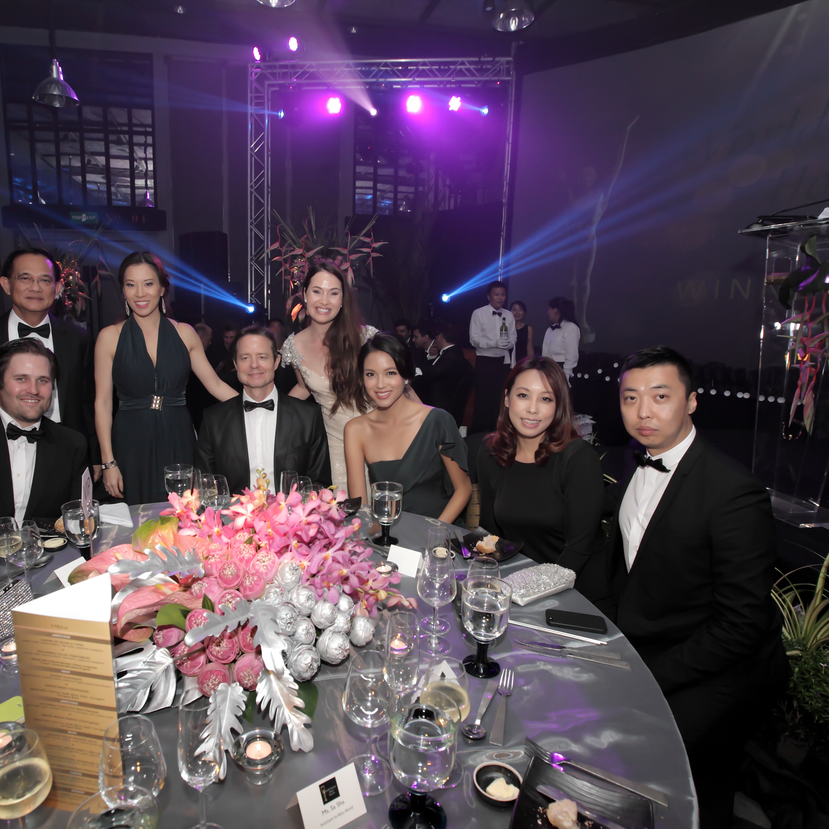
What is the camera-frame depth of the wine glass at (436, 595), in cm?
147.7
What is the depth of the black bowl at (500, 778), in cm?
105.8
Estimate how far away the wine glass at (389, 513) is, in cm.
191.3
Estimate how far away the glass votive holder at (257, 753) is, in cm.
105.6
